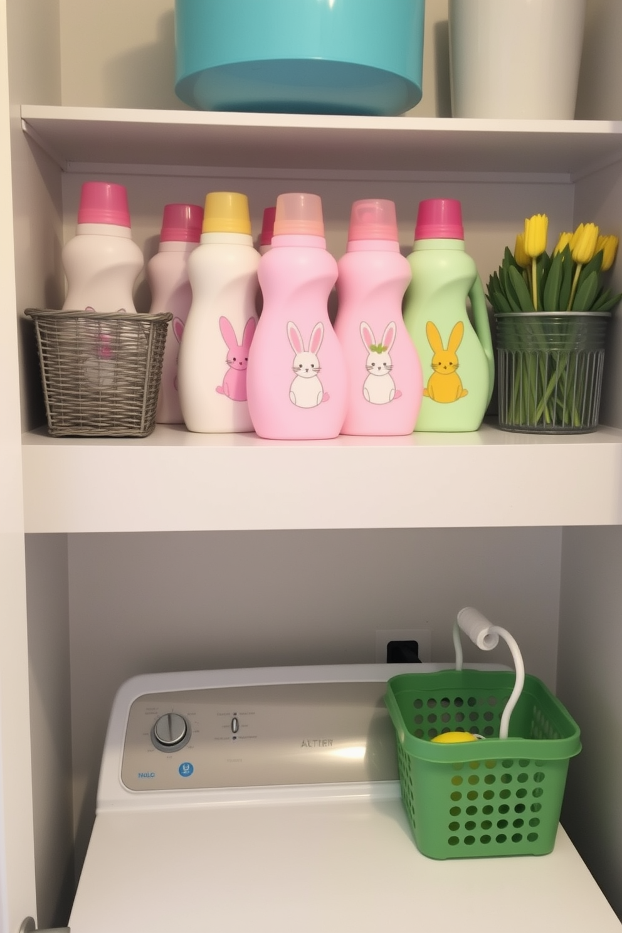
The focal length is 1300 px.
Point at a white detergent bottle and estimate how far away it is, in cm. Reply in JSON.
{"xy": [220, 320], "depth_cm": 162.8}
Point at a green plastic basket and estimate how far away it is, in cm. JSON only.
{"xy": [480, 770], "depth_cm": 160.8}
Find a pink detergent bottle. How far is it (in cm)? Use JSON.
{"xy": [296, 331], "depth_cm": 158.0}
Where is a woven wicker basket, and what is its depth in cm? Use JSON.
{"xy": [100, 371], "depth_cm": 153.2}
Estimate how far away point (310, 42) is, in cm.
150.2
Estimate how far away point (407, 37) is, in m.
1.554
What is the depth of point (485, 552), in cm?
192.3
